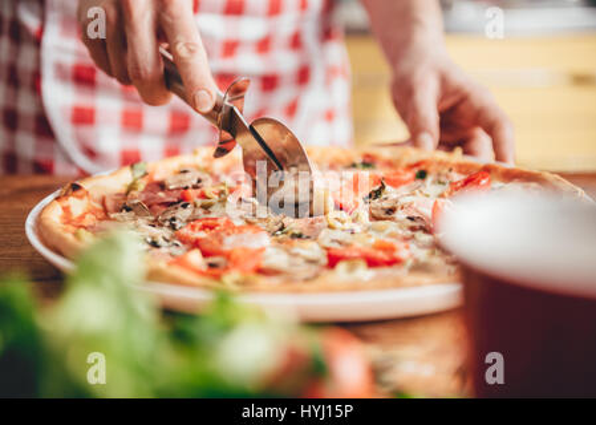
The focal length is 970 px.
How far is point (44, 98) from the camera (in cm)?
82.1
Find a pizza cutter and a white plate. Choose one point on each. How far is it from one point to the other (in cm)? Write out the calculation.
Pizza cutter: pixel (250, 137), depth ~ 60.1 cm
White plate: pixel (288, 303), depth ~ 44.0 cm
Offset across the image ~ 9.1 cm
Depth offset = 60.1 - 44.0 = 16.1 cm
Straight-line distance = sqrt(offset across the image**2 + depth offset**2) = sqrt(9.1**2 + 16.1**2) = 18.5 cm
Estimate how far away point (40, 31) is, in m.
0.819
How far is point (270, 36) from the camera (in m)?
0.890
